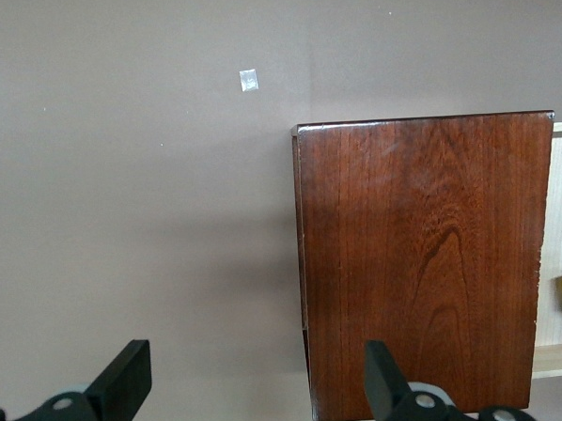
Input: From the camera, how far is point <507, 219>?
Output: approximately 378 millimetres
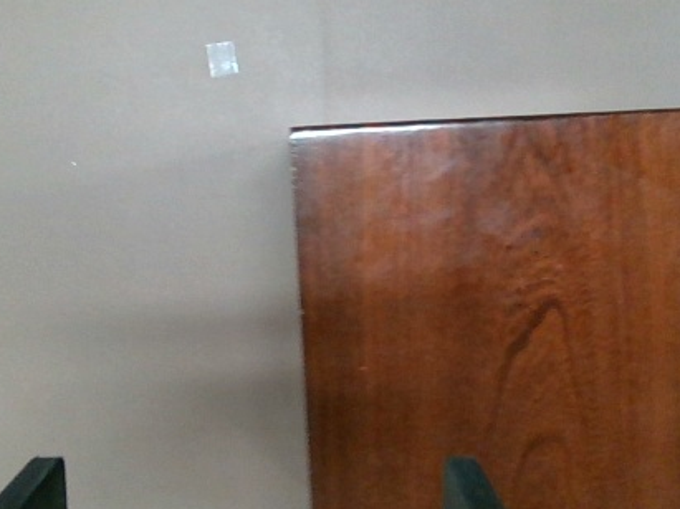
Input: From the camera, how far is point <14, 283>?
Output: approximately 576 millimetres
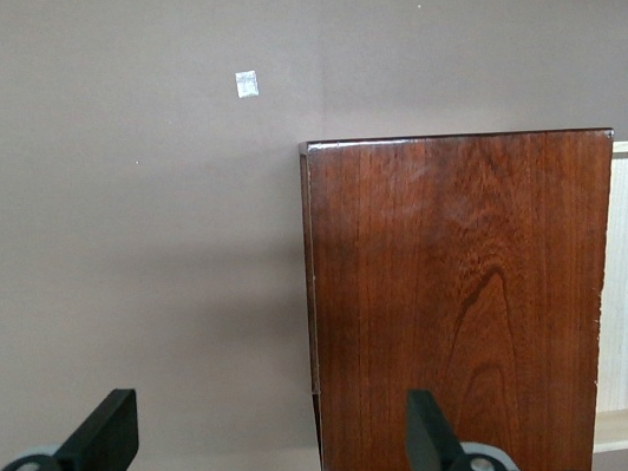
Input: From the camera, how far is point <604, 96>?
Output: approximately 588 millimetres
